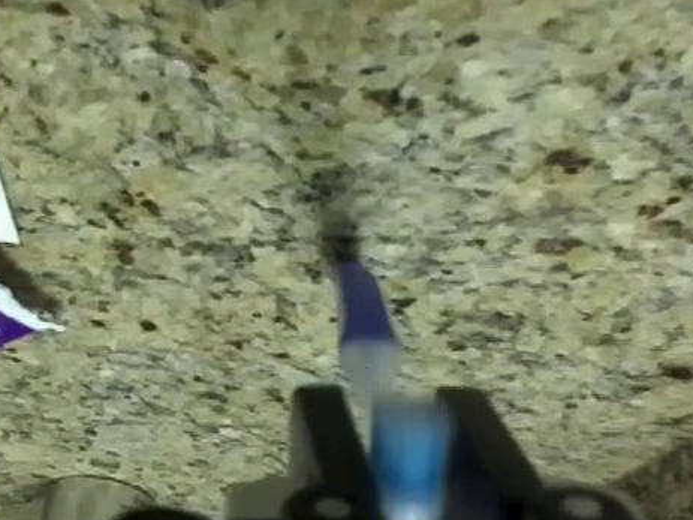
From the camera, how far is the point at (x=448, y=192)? Roughly 30.3 cm
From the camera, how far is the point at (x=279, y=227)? Roughly 31.9 cm
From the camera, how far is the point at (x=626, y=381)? Roughly 38.7 cm
